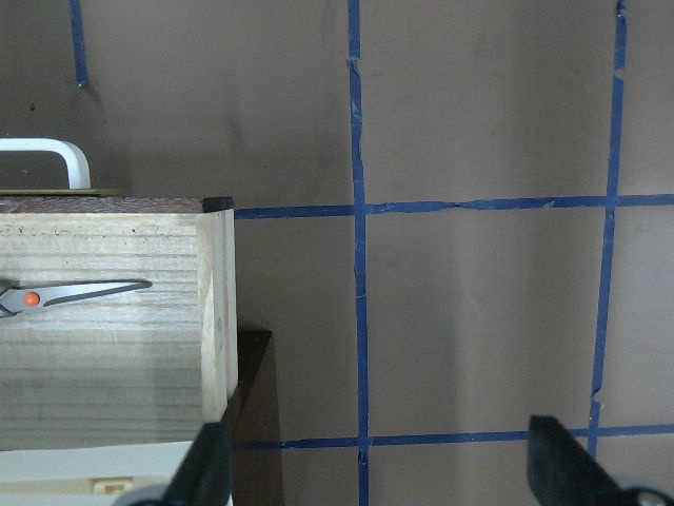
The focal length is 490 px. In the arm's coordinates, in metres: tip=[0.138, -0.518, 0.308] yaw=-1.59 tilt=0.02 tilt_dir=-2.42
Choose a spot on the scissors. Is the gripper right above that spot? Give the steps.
Scissors: at (17, 299)
Spot straight below the gripper: (349, 273)
Offset right in the picture: about -0.237 m
Offset up in the picture: about 0.006 m (measured in the arm's xy plane; from this camera angle, the point appears below the landing spot)
Picture right, in the arm's axes = (cos(yaw), sin(yaw)) = (cos(-1.59), sin(-1.59)) = (-0.019, -1.000)
Picture up, in the arm's axes = (-sin(yaw), cos(yaw)) = (1.000, -0.019)
Move = offset right * picture right + offset up * picture up = -0.237 * (-0.019, -1.000) + 0.006 * (1.000, -0.019) = (0.011, 0.237) m
Target = tip + move = (0.138, -0.518) + (0.011, 0.237) = (0.149, -0.281) m
Length of the move = sqrt(0.011^2 + 0.237^2) = 0.237 m
Lined up (within 0.02 m)? 0.237 >= 0.02, so no
